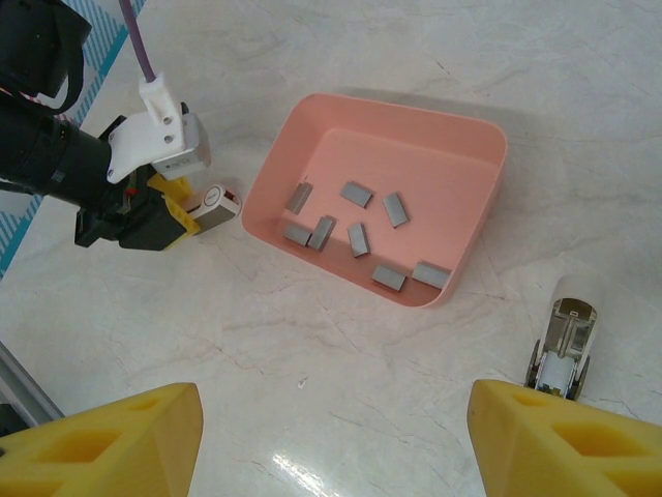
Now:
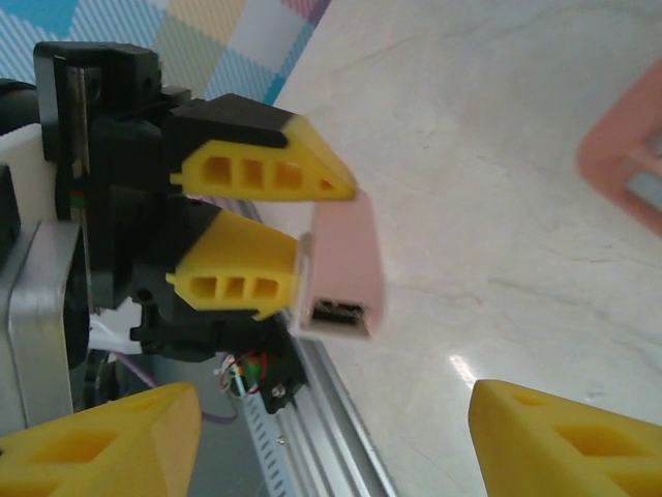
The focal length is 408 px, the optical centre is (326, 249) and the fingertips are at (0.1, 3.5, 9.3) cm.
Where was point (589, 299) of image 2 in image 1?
[284, 316]
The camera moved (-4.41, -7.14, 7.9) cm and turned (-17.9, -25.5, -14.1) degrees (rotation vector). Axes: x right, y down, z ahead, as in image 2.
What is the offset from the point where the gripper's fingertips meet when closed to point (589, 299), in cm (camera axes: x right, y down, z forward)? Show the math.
Same point in image 1: (284, 316)
Lens distortion: small
Without the rotation = (284, 316) rotated by (17.9, 25.5, 14.1) degrees = (471, 198)
Disparity in x = 471 - 589 = -118 px
Pixels from centre = 471 - 326 = 145 px
Depth = (focal length * move right - pixels from centre * move ahead) / disparity = (408 * (-4.41) - 145 * 7.9) / (-118) = (-1799.28 - 1145.5) / (-118) = -2944.78 / (-118) = 25.0 cm
Right of the camera ~ 16.3 cm
Down from the camera ~ 3.1 cm
From the fingertips = (right, down, depth) - fingertips = (16.3, 3.1, 25.0) - (0.1, 3.5, 9.3) = (16.2, -0.4, 15.7) cm
Between the fingers? no
